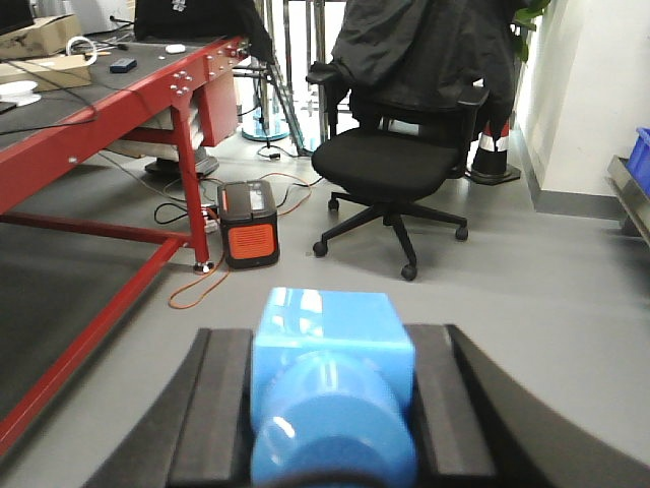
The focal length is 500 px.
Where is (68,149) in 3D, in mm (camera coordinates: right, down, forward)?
(-582, -175, 1166)

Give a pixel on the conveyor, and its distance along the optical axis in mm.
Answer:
[102, 126], 1269 mm

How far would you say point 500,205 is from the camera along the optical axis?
7.627 feet

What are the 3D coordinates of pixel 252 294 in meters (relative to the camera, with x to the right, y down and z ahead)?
(-0.255, 0.250, 1.837)

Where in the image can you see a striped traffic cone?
(495, 147)

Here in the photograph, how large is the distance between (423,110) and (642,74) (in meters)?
0.81

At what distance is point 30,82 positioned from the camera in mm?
1335

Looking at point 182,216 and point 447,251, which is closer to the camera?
point 447,251

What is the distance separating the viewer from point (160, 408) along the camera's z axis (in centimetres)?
8.5

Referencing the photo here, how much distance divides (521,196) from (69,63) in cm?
194.1

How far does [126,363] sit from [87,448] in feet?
0.97

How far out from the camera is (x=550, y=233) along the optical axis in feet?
6.93

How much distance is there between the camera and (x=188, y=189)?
1.77 m

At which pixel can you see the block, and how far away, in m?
(330, 341), 0.093 m

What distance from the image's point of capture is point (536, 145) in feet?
7.87

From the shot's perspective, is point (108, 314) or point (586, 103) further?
point (586, 103)

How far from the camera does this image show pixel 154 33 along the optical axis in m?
1.93

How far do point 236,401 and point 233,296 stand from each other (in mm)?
1783

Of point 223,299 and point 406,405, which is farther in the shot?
point 223,299

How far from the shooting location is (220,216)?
1851mm
